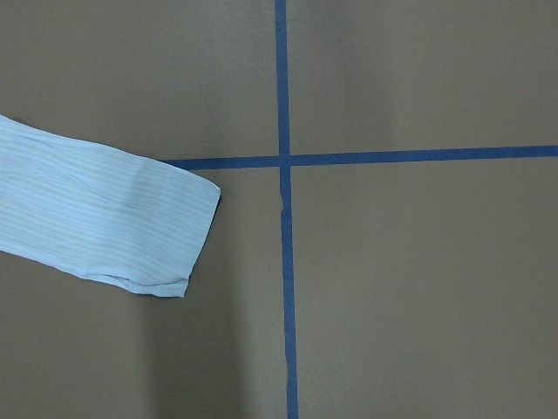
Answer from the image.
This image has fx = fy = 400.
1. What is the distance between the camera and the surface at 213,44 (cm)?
36.6
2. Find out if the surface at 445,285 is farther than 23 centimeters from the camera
Yes
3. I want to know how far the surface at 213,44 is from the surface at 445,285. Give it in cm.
30.4
